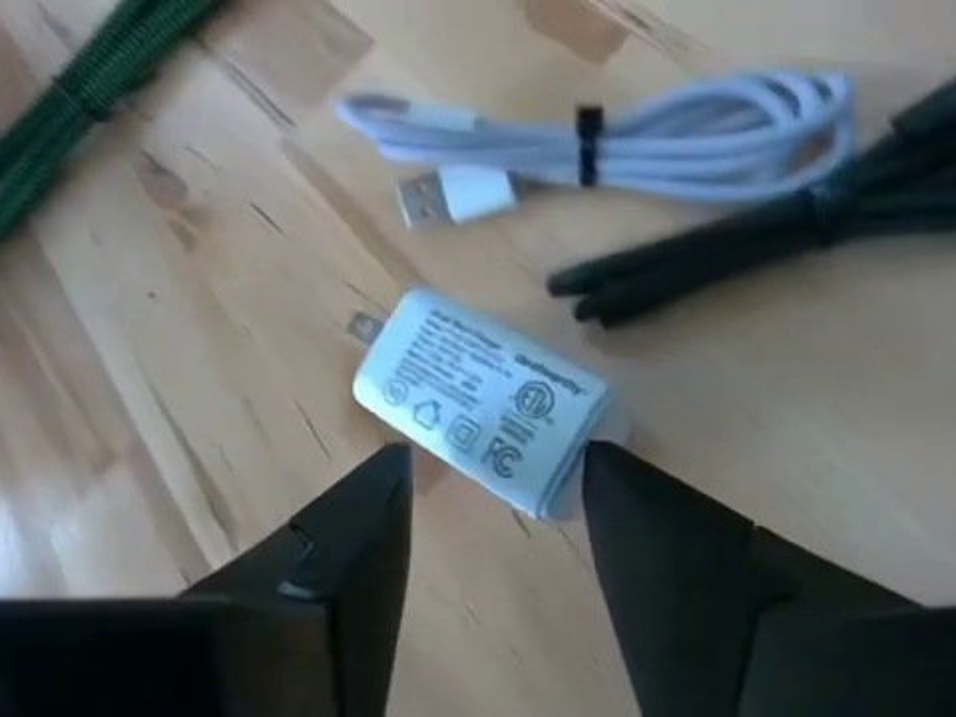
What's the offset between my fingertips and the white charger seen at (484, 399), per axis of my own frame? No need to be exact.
0 centimetres to the left, 1 centimetre up and 1 centimetre forward, gripper frame.

